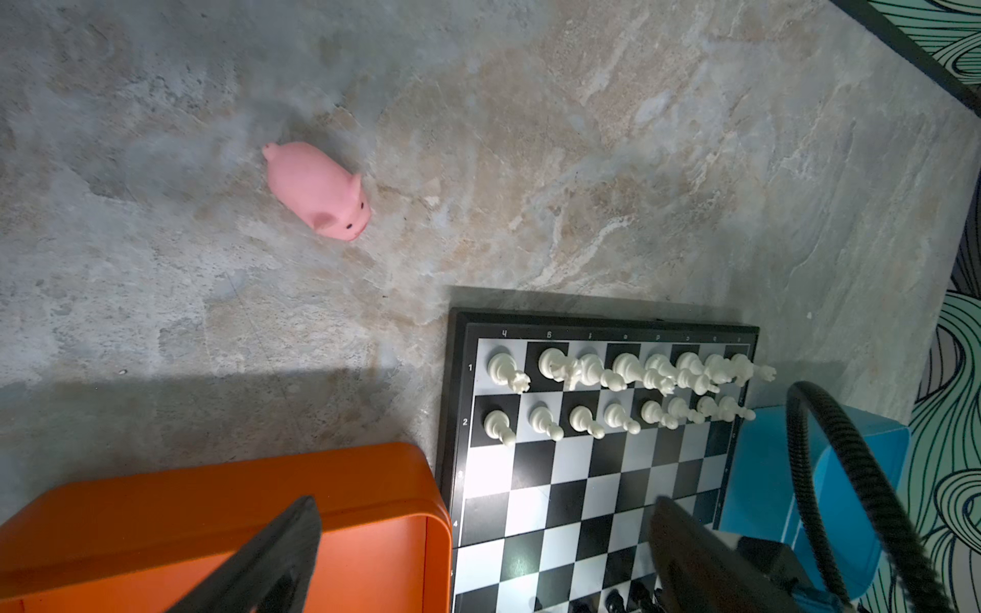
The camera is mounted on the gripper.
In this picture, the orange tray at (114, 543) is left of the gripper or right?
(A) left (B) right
A
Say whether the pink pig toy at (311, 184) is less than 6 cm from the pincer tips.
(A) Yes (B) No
B
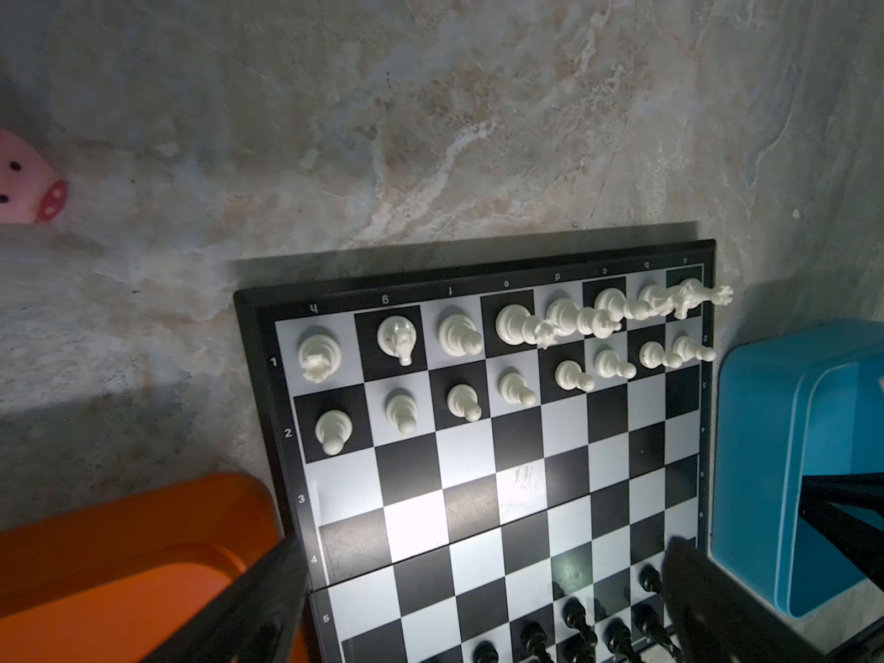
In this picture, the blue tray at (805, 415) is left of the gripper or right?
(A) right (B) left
A
